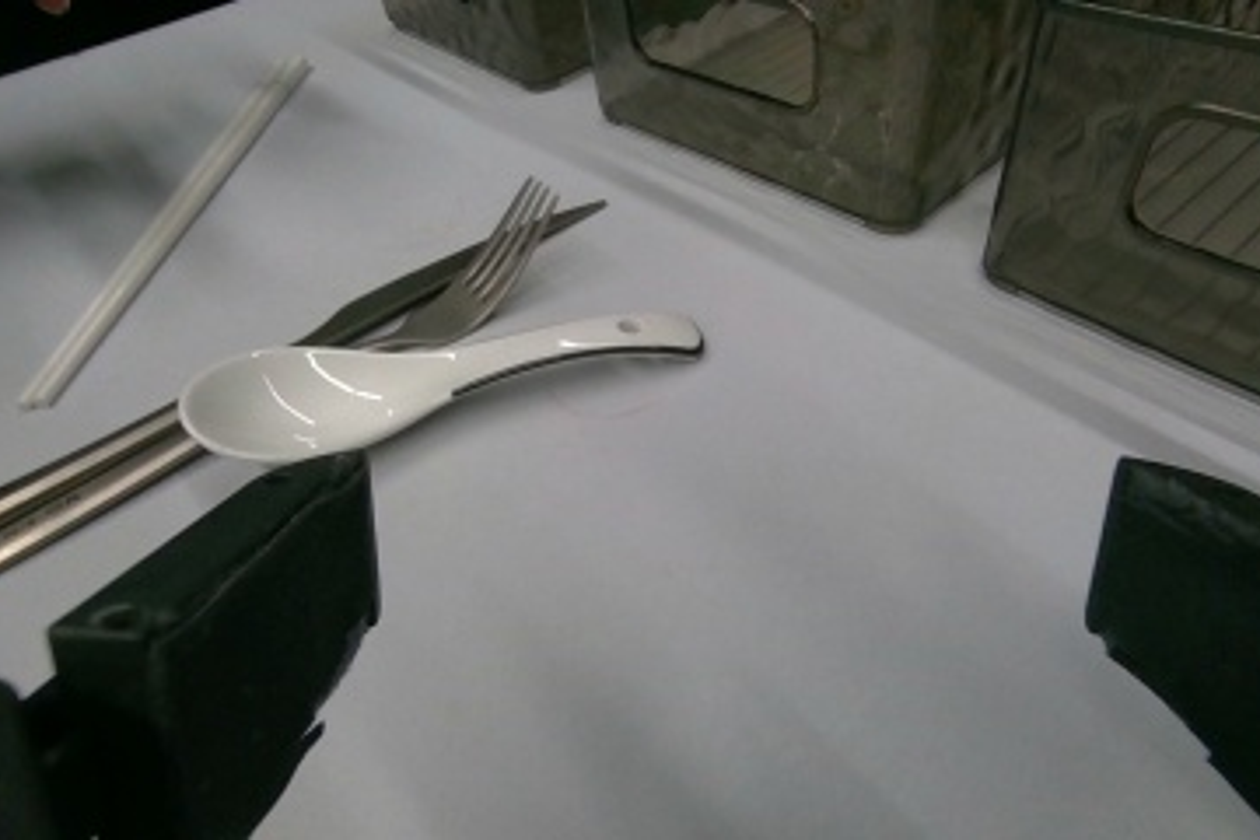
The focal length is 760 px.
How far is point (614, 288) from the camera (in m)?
0.24
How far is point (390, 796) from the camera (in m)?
0.14
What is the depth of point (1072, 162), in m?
0.18
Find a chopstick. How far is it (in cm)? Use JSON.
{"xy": [239, 134], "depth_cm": 35.3}
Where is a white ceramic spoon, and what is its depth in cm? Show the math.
Position in the image: (292, 404)
Opposite edges: (185, 424), (690, 323)
Apparent size = √((690 − 185)² + (424 − 323)²) = 515 px
Actual size ≈ 13.2 cm
Distance from the camera = focal length × actual size / apparent size = 760 × 13.2 / 515 = 19.5 cm
